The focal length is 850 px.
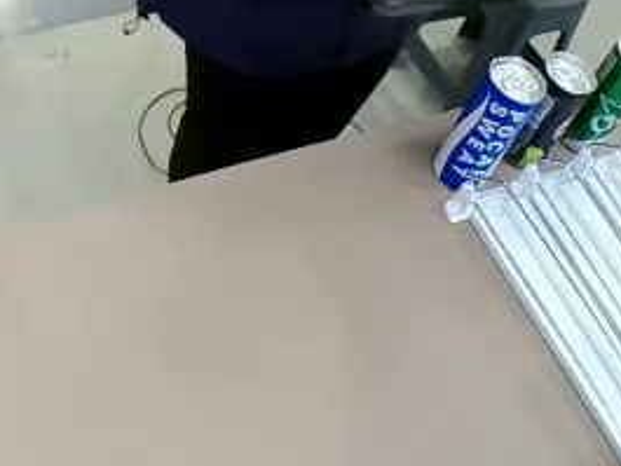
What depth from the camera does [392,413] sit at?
633mm

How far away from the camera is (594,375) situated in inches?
27.01

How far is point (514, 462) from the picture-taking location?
24.94 inches

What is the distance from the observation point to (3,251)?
2.066 feet

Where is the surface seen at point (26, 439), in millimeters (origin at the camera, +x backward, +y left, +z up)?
(-559, 201, -137)

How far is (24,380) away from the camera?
1.908 ft

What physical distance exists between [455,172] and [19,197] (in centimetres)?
118.4

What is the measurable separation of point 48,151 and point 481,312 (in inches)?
51.11

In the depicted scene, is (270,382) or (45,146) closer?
(270,382)

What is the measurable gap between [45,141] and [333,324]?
4.214 feet

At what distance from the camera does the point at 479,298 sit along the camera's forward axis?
0.709 meters

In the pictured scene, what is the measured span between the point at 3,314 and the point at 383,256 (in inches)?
12.23

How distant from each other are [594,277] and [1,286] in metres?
0.510

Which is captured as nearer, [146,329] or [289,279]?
[146,329]

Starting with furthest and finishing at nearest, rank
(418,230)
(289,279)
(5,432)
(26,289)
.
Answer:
(418,230)
(289,279)
(26,289)
(5,432)

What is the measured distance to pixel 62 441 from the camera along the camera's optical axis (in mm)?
564

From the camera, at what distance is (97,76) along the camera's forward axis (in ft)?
6.242

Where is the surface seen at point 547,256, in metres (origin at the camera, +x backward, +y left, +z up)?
(-0.745, -0.212, -0.020)

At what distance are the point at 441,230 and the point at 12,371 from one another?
37.9 centimetres

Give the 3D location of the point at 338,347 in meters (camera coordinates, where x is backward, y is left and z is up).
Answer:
(-0.654, -0.021, -0.088)

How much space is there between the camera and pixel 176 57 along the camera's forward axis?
1.996 m

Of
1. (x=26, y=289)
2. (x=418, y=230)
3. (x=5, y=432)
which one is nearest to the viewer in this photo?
(x=5, y=432)

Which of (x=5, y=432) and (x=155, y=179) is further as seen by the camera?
(x=155, y=179)
